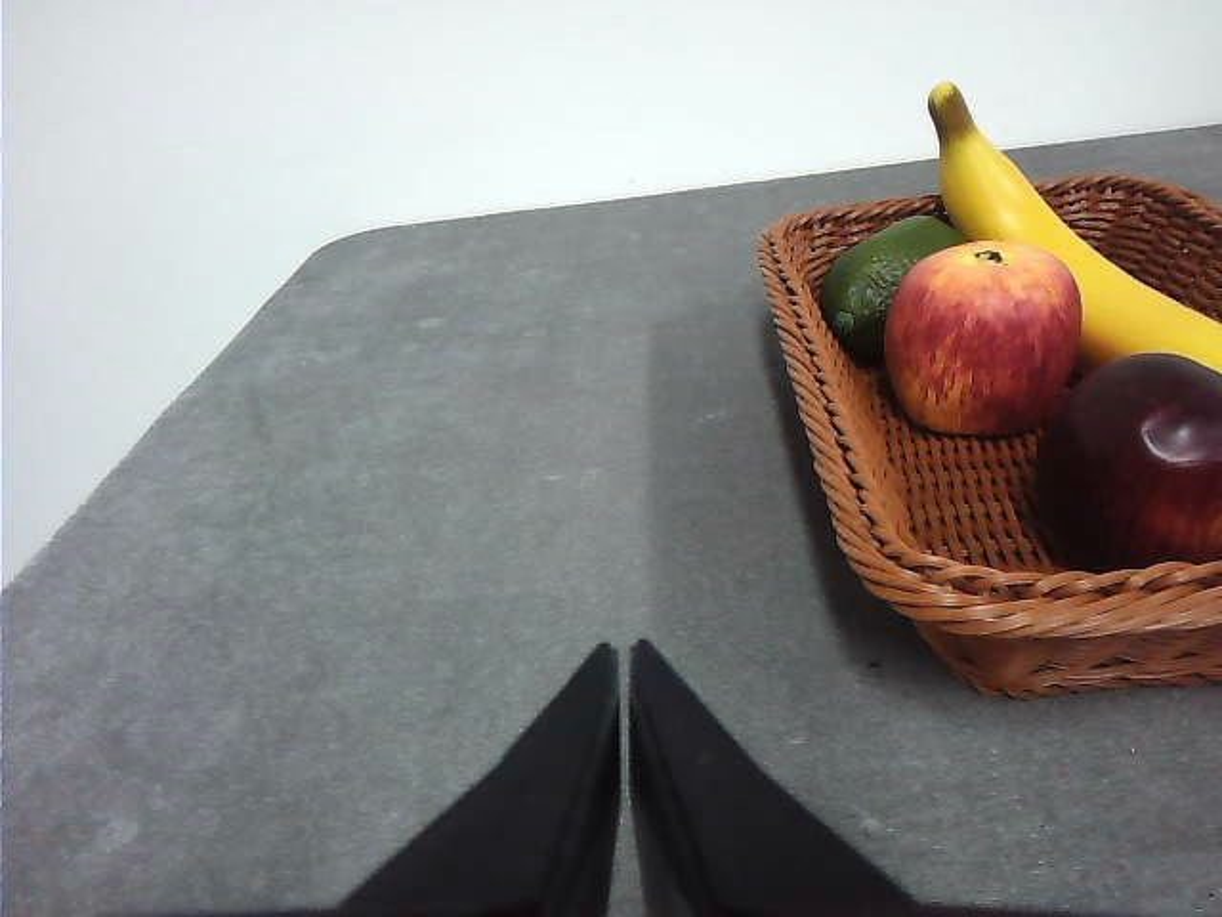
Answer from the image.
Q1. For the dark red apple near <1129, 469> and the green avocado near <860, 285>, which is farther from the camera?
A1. the green avocado

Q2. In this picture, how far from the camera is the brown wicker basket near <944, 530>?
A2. roughly 11.8 inches

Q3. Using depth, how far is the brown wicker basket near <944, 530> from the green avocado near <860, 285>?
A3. roughly 5.0 inches

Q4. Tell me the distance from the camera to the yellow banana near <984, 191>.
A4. roughly 15.1 inches

